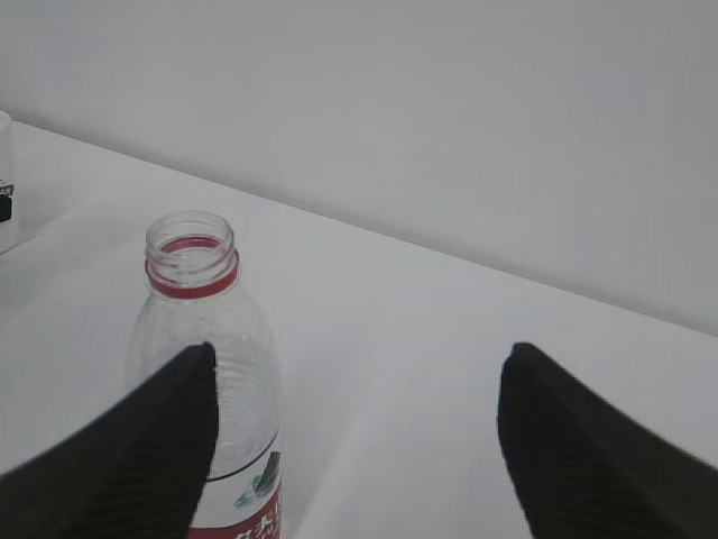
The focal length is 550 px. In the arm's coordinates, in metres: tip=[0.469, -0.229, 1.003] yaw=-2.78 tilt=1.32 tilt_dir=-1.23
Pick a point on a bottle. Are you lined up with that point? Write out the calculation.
Bottle: pixel (198, 302)
Where the gripper would land, going straight down: below the image
Gap right in the image ≈ -0.049 m
Gap up in the image ≈ 0.059 m
Image right, in the arm's axes = (cos(yaw), sin(yaw)) = (cos(-2.78), sin(-2.78)) = (-0.935, -0.354)
Image up, in the arm's axes = (-sin(yaw), cos(yaw)) = (0.354, -0.935)
Move = gap right * image right + gap up * image up = -0.049 * (-0.935, -0.354) + 0.059 * (0.354, -0.935) = (0.067, -0.038) m
New position = tip + move = (0.469, -0.229) + (0.067, -0.038) = (0.536, -0.267) m
Length of the move = sqrt(0.067^2 + (-0.038)^2) = 0.077 m
Lined up (within 0.02 m)? 0.077 >= 0.02, so no
